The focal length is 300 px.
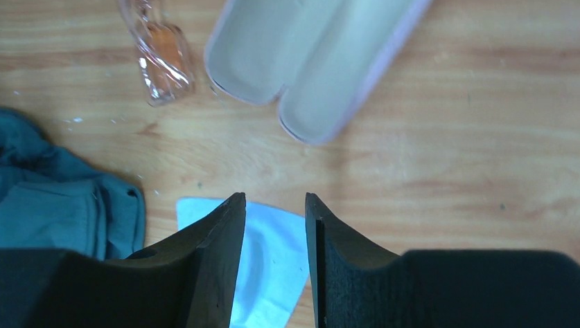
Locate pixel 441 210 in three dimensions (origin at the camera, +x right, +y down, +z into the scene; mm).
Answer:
(113, 35, 222)

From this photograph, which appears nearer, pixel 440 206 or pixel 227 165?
pixel 440 206

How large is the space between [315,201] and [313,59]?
13.2 cm

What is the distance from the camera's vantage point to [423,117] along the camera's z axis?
212 mm

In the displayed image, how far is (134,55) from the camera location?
247 mm

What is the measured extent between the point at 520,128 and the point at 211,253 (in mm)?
220

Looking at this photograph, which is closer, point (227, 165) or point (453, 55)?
point (453, 55)

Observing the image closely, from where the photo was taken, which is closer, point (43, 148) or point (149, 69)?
point (149, 69)

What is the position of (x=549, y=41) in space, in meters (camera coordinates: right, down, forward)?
(0.166, -0.079, 0.190)

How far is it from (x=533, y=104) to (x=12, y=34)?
429mm

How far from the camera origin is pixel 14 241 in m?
0.262

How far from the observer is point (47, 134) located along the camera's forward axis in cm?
27.8

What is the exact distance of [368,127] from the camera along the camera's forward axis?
22.1cm

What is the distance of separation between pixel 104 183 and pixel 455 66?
29.4cm

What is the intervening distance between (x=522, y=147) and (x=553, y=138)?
0.019m

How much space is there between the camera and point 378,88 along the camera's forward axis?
0.705ft

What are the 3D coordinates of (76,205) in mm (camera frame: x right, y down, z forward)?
(-180, 35, 247)

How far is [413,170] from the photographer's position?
8.68 inches

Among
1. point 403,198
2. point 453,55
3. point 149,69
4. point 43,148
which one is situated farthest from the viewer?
point 43,148

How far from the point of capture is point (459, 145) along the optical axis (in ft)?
0.693

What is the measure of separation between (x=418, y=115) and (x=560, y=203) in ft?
0.372

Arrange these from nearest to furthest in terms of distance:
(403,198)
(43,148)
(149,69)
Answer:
(403,198) → (149,69) → (43,148)

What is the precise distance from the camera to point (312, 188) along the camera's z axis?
23.8 centimetres
